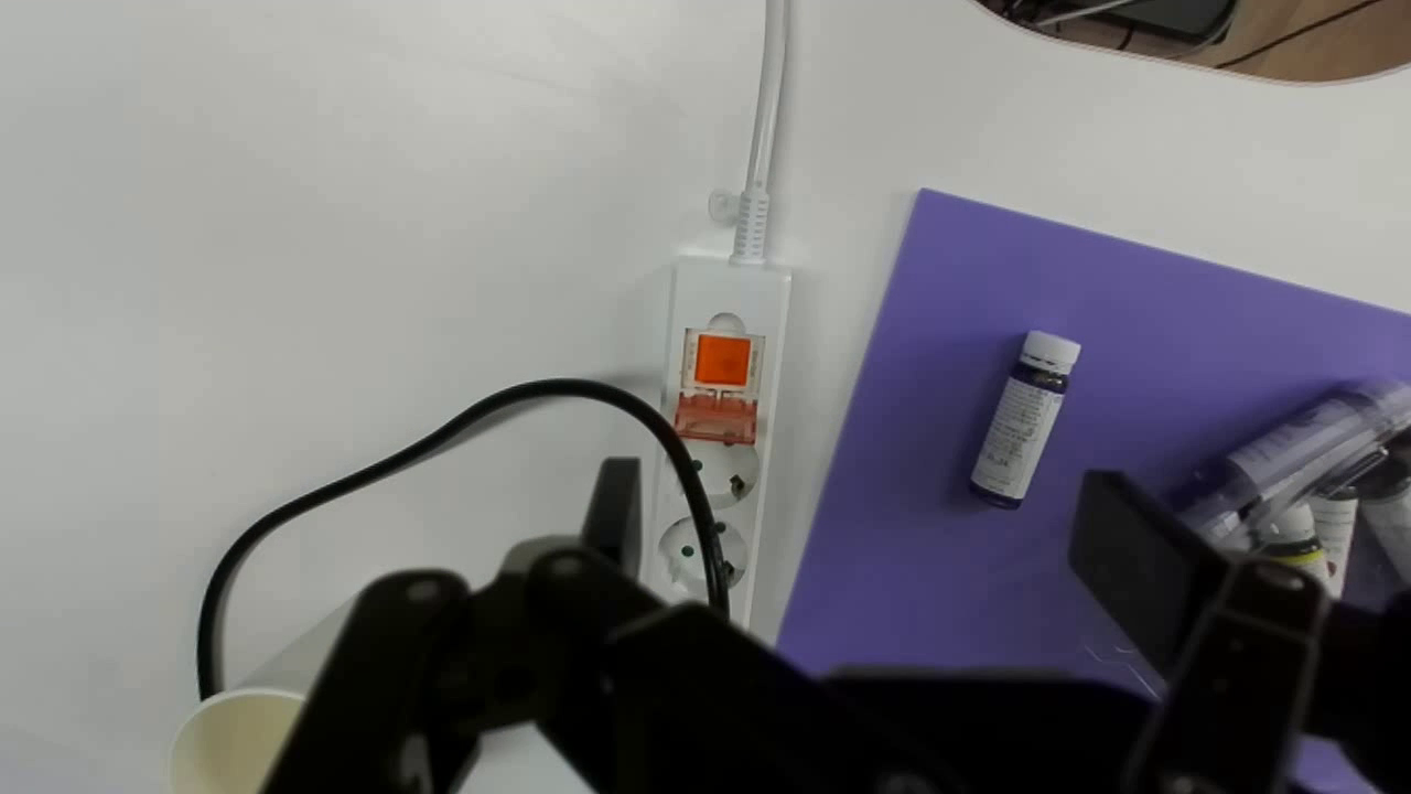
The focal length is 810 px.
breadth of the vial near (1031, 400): 23 mm.
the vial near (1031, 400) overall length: 78 mm.
